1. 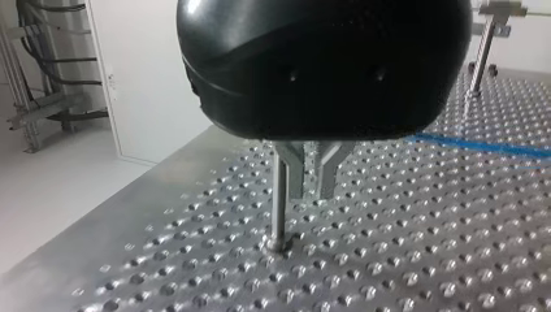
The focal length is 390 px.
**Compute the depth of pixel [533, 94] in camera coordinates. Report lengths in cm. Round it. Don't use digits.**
Fifty-one centimetres.

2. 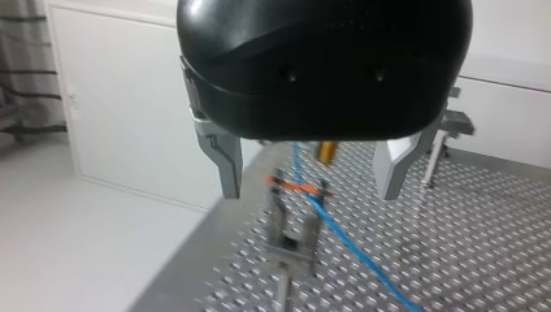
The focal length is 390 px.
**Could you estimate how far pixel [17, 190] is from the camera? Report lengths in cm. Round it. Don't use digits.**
One hundred sixty centimetres.

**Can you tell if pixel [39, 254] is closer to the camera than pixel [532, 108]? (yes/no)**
No.

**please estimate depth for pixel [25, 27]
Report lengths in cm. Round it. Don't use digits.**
One hundred sixty-six centimetres.

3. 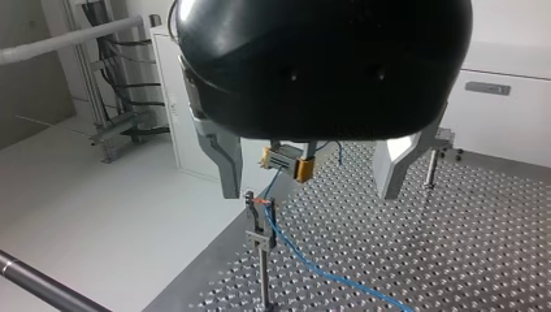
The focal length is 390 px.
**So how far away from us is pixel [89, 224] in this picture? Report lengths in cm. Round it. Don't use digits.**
One hundred seventy-two centimetres.

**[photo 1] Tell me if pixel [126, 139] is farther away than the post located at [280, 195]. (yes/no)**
Yes.

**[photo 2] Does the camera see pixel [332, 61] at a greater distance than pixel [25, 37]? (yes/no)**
No.

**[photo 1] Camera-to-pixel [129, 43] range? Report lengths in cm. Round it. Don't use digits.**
One hundred forty-five centimetres.

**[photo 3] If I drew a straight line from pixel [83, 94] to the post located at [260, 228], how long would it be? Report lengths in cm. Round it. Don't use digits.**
Two hundred fifty-seven centimetres.

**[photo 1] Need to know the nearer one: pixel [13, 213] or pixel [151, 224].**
Pixel [151, 224].

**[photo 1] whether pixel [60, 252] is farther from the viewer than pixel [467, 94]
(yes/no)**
No.

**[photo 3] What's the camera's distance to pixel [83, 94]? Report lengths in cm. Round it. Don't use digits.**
Two hundred fifty-nine centimetres.

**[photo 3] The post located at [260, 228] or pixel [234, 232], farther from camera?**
Pixel [234, 232].

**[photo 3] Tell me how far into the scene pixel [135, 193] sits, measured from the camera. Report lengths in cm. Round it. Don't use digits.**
One hundred ninety-one centimetres.

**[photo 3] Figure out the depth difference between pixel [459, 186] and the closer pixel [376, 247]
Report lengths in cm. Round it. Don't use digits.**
Thirteen centimetres.

